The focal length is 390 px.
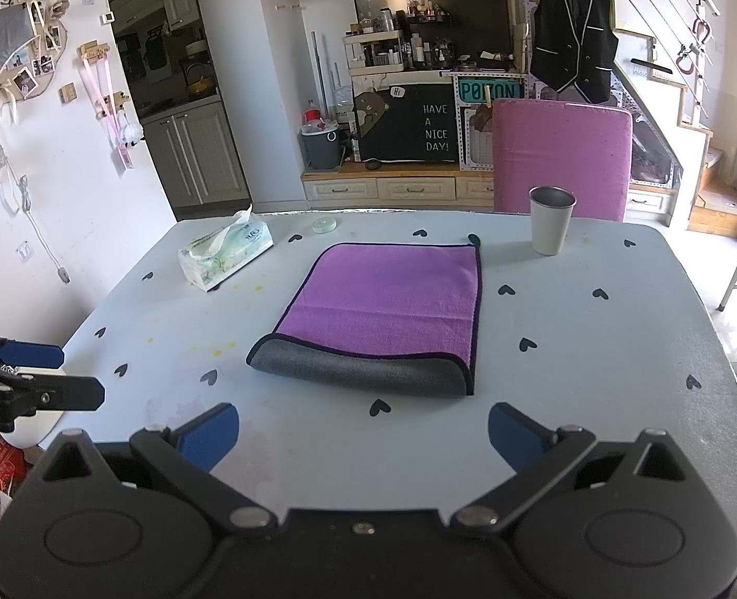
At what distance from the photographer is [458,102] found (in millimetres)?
1881

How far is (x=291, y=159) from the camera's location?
7.738 feet

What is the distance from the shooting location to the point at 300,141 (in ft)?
7.718

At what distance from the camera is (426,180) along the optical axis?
223.8 cm

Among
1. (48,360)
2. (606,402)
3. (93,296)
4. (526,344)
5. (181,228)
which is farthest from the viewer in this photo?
(93,296)

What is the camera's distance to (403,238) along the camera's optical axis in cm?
73.0

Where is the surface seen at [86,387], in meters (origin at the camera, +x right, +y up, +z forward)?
(-0.250, -0.077, 0.270)

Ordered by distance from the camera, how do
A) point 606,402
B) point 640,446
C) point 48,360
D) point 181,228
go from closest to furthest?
point 640,446
point 48,360
point 606,402
point 181,228

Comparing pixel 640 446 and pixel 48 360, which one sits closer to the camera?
pixel 640 446

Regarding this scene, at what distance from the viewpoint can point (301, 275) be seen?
2.239ft

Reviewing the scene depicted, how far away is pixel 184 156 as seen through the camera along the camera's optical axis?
252.1 centimetres

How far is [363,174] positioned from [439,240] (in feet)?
5.791

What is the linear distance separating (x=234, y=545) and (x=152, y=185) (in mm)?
1595

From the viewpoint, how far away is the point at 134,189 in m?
1.229

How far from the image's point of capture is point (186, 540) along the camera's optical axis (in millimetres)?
46

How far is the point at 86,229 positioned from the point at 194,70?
1.736 metres

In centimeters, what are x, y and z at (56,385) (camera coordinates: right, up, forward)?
(-25.6, -6.8, 23.5)

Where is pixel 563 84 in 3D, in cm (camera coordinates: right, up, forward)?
(100.6, 112.0, 159.0)

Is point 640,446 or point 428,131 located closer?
point 640,446

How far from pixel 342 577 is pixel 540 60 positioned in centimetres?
215.4

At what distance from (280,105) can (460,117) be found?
1.082m

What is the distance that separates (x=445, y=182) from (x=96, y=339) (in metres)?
2.030

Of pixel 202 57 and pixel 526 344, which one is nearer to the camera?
pixel 526 344
